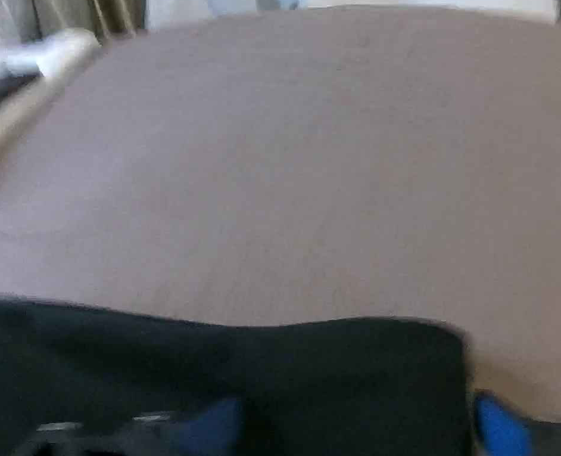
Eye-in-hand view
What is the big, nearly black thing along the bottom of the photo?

It looks like a piece of dark fabric, but it's too blurry to say exactly what.

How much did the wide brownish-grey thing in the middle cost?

Can't tell from the photo.

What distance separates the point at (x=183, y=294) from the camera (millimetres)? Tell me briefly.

The camera is 236 millimetres from the point at (x=183, y=294).

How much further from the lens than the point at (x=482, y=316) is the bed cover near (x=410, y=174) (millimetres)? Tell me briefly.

I'd say 85 millimetres.

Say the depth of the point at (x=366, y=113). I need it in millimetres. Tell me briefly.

Somewhere near 332 millimetres.

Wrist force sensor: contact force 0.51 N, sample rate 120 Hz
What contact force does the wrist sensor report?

0.51 N

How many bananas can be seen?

Zero

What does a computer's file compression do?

It makes files take up less storage space by encoding their data more efficiently.

